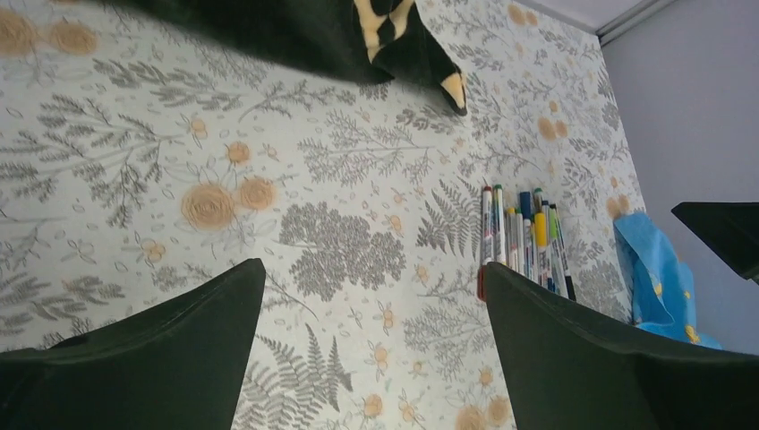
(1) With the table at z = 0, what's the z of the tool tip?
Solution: 7.7 in
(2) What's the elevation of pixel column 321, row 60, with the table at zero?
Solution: 1.1 in
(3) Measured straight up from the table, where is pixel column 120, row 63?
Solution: 0.0 in
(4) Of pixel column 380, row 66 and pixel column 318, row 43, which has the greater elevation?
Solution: Pixel column 318, row 43
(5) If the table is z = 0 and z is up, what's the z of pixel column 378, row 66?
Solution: 0.9 in
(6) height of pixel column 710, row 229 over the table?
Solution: 7.8 in
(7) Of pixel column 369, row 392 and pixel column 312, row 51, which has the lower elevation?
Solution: Pixel column 369, row 392
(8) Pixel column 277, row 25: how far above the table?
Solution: 2.0 in
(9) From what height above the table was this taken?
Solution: 12.8 in
